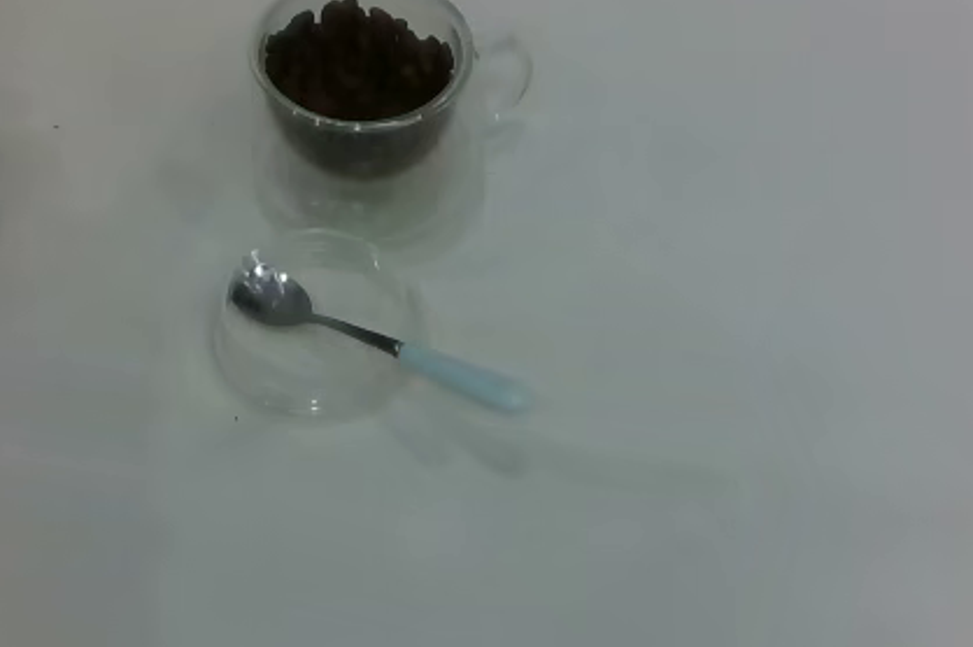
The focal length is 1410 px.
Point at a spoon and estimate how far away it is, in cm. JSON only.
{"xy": [268, 296], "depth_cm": 56.8}
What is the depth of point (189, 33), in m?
0.642
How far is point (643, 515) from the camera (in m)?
0.524
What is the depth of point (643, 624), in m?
0.501
